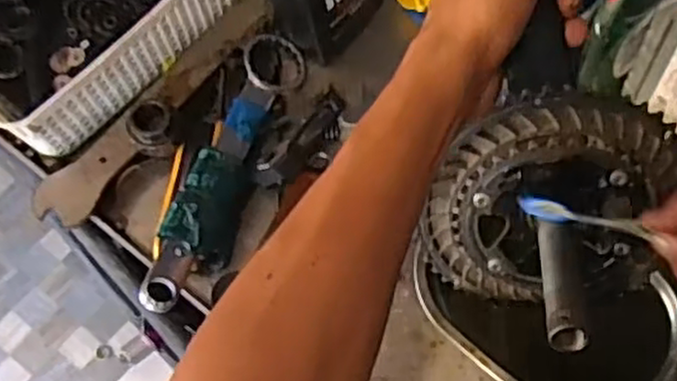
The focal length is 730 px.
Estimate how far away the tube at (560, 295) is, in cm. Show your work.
Endpoints: (556, 223), (569, 354)
Actual size ~ 8.5 cm
Apparent size = sqrt((569 - 556)**2 + (354 - 223)**2) = 132 px
Depth = focal length * actual size / apparent size = 730 * 8.5 / 132 = 47.0 cm
